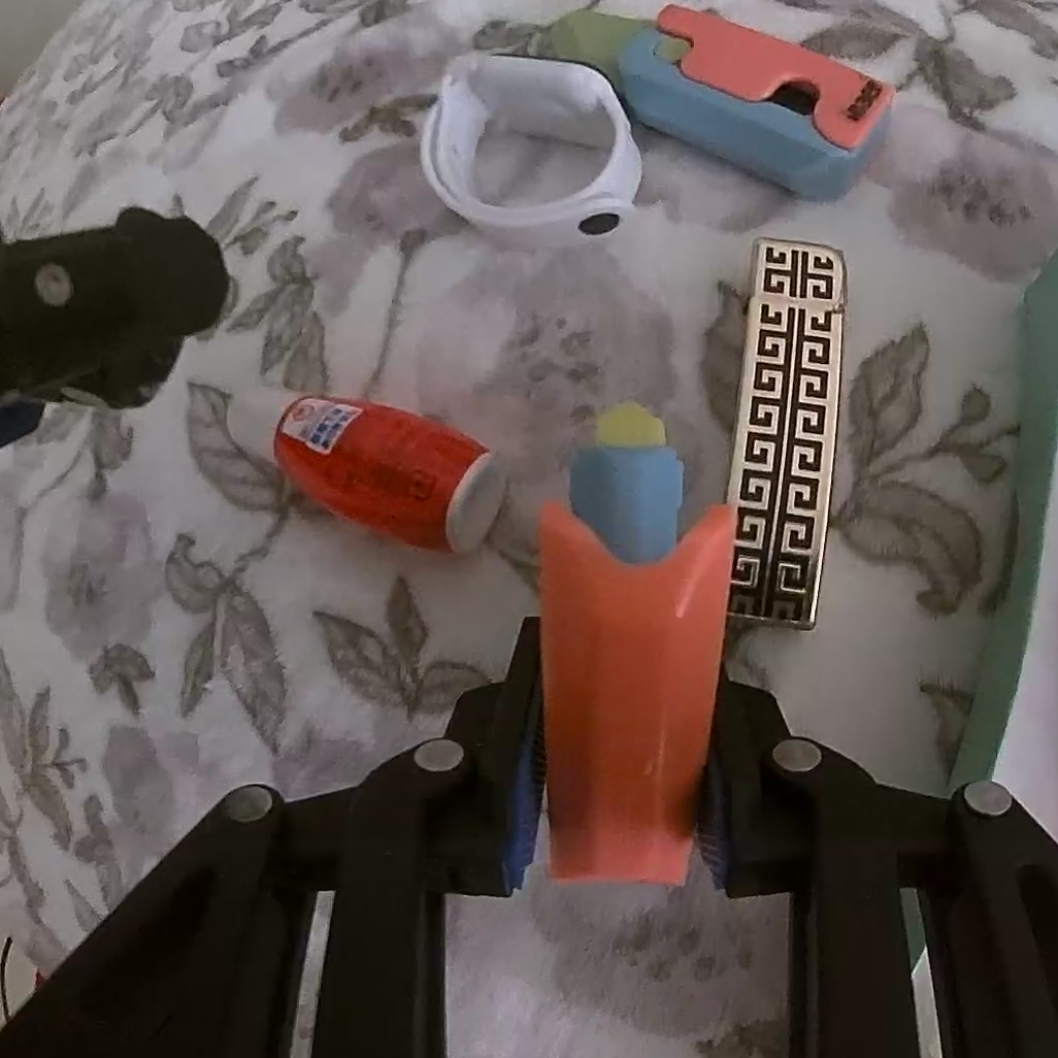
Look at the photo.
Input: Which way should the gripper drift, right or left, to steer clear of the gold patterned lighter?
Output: left
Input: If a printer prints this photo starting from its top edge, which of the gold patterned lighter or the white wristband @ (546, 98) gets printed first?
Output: the white wristband
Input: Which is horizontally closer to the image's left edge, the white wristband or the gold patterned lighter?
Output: the white wristband
